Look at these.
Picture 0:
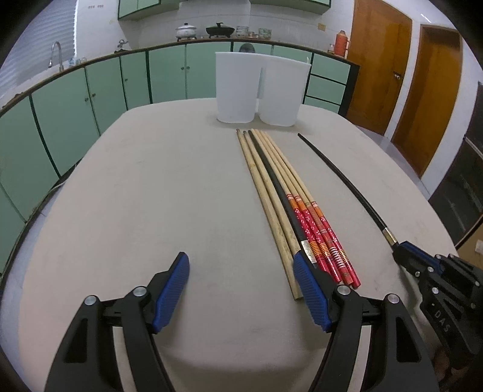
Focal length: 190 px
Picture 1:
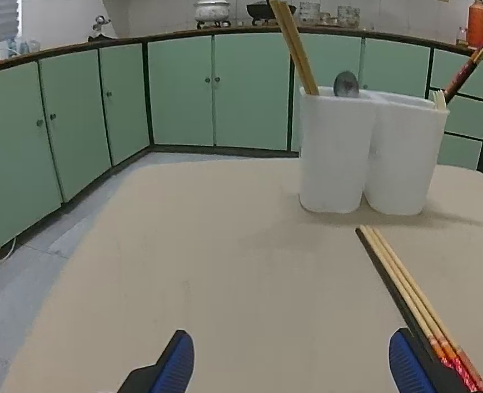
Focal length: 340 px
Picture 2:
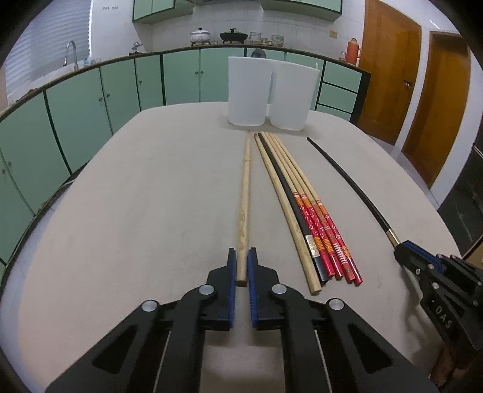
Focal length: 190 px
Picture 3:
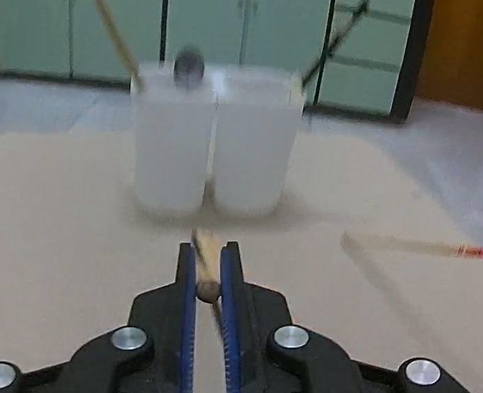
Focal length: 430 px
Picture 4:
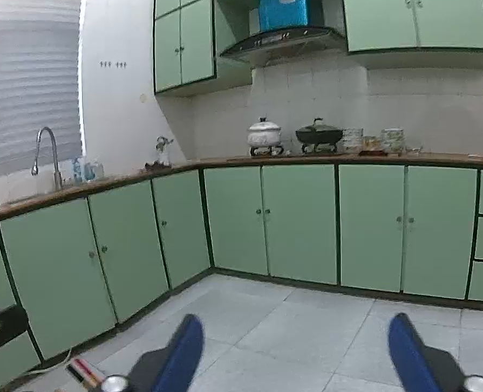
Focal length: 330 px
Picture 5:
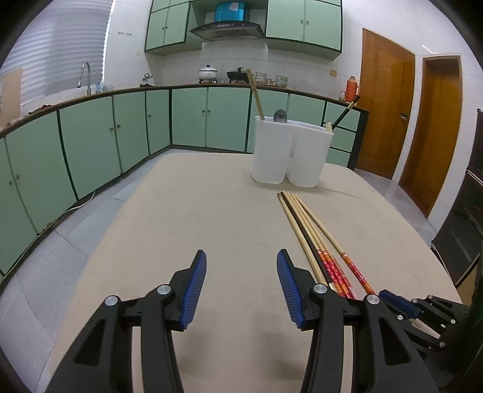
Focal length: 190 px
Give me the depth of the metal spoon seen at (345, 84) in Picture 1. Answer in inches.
13.5 inches
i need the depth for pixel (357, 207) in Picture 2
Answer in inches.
6.9 inches
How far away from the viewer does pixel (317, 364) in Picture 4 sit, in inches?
47.6 inches
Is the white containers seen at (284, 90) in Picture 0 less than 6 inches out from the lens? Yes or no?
No
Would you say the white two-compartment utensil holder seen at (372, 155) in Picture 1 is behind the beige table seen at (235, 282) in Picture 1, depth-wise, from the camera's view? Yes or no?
Yes
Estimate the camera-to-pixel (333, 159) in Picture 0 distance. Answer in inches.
9.4 inches
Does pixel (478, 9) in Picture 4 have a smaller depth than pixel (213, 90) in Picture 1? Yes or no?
Yes
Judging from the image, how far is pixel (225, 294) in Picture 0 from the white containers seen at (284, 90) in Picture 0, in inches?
11.4 inches
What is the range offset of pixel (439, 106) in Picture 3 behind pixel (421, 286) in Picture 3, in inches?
79.4 inches
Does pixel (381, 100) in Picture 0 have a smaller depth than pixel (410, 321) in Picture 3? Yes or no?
No
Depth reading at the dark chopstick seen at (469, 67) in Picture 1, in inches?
10.9 inches
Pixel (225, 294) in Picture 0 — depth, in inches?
4.4 inches
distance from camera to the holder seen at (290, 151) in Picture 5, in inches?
13.0 inches
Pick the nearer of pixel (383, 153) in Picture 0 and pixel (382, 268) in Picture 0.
Pixel (382, 268) in Picture 0
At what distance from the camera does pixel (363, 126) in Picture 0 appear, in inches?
78.0 inches
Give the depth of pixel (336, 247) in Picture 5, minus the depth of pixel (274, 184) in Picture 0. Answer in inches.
1.7 inches
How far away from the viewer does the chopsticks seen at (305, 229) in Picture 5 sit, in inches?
9.8 inches
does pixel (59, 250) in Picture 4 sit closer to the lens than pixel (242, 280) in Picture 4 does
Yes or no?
Yes
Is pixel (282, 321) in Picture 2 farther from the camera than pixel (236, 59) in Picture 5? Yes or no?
No
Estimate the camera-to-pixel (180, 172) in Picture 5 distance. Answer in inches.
14.9 inches
